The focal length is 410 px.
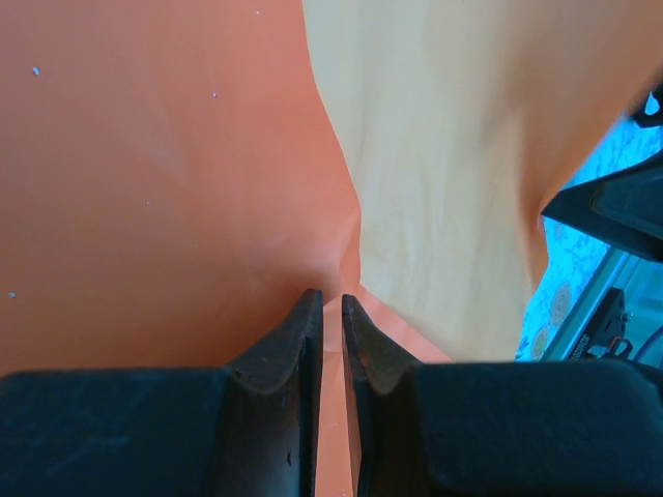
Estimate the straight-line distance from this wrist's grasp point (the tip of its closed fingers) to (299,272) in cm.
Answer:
1.8

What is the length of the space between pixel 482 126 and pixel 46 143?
0.654 ft

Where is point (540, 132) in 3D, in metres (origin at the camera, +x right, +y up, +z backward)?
(0.138, 0.076, -0.262)

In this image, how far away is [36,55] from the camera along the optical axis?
0.097 m

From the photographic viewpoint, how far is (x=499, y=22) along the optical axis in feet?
0.702

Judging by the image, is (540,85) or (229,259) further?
(540,85)

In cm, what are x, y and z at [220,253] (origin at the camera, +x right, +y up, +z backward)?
(-3.6, -0.1, -13.6)

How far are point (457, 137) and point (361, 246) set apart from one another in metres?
0.083

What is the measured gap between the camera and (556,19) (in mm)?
251

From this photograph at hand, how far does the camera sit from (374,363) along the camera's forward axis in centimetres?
8.1

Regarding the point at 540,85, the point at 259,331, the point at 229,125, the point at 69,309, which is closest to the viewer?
the point at 69,309

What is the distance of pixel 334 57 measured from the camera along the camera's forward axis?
152mm

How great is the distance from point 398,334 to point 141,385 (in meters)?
0.181

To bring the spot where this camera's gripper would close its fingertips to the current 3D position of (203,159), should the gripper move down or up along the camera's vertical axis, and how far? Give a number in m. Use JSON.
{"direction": "up", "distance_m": 0.047}

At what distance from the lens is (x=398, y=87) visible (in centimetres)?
17.5

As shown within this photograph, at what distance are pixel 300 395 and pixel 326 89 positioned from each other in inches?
4.58

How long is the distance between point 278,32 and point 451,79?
0.099 meters

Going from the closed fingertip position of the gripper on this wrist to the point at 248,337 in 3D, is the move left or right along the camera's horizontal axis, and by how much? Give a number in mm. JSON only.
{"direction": "left", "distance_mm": 30}

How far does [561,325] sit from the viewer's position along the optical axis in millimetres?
342

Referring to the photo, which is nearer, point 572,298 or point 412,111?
point 412,111

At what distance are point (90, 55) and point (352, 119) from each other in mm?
92

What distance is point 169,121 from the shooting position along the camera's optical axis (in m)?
0.119

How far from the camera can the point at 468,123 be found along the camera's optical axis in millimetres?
212

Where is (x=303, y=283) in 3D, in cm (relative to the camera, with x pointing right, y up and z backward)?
(-1.0, -1.3, -16.0)

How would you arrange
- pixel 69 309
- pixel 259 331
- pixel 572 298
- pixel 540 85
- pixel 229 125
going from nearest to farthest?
pixel 69 309
pixel 229 125
pixel 259 331
pixel 540 85
pixel 572 298

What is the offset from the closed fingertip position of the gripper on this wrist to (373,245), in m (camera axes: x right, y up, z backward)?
(0.019, 0.020, -0.032)

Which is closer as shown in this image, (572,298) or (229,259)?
(229,259)
